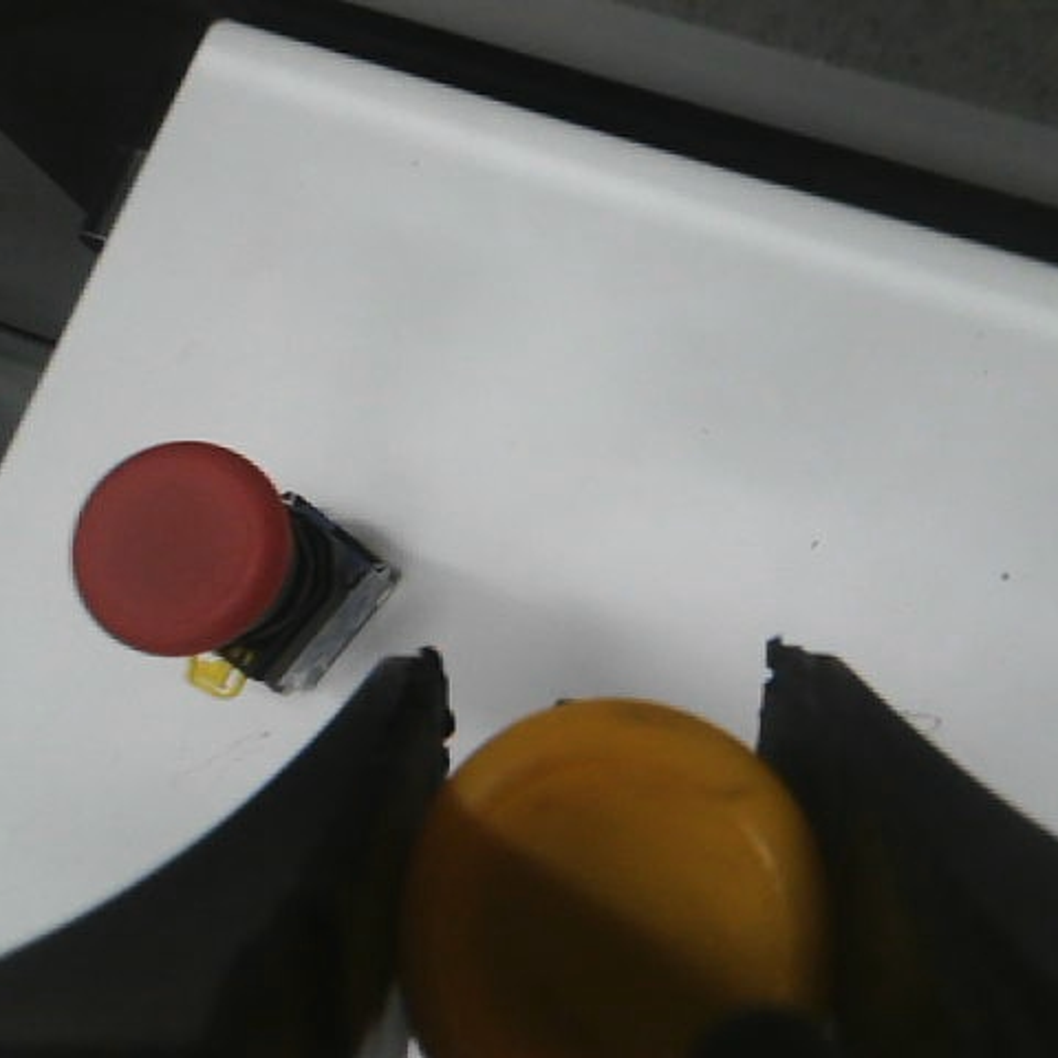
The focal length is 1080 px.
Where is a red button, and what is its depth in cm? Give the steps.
Location: (181, 556)
Opposite edges: (104, 627), (258, 472)
Apparent span = √((258 − 104)² + (627 − 472)²) = 218 px
Actual span ≈ 3.7 cm
Depth = focal length × actual span / apparent span = 1080 × 3.7 / 218 = 18.3 cm
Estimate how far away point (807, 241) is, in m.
0.275
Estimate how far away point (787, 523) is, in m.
0.258
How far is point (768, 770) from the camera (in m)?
0.104
